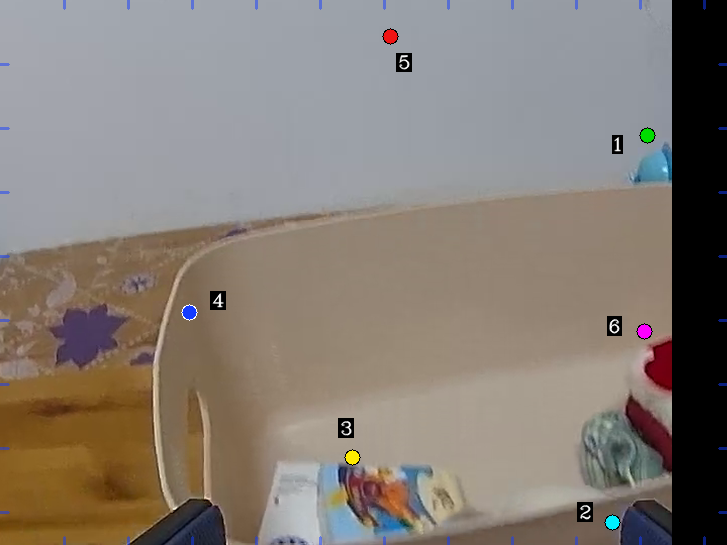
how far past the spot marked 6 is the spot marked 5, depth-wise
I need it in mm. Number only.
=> 175
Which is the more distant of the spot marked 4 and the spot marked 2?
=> spot marked 4
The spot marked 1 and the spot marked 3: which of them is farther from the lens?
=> spot marked 1
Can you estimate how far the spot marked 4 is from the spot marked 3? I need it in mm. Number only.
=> 120
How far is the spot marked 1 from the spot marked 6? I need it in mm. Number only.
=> 298
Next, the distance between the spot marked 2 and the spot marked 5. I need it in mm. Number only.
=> 472
